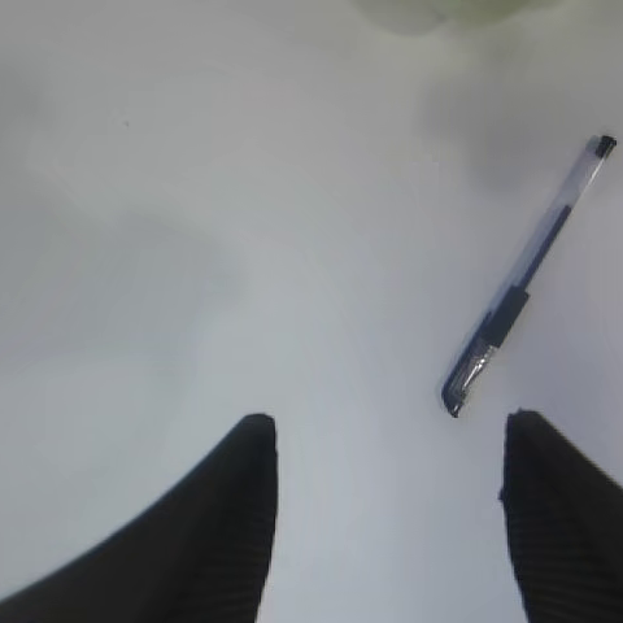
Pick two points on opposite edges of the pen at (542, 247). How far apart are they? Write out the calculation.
Real size ~ 14.8 cm
Opposite edges: (446, 408), (609, 136)
Size in pixels = sqrt((609 - 446)**2 + (408 - 136)**2) = 317 px
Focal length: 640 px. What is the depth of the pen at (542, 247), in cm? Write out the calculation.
Distance = focal length * real size / size in pixels = 640 * 14.8 / 317 = 29.9 cm
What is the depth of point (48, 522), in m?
0.32
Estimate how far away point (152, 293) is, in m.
0.32
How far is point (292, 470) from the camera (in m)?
0.31
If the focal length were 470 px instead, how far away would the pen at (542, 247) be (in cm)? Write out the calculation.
Distance = focal length * real size / size in pixels = 470 * 14.8 / 317 = 21.9 cm
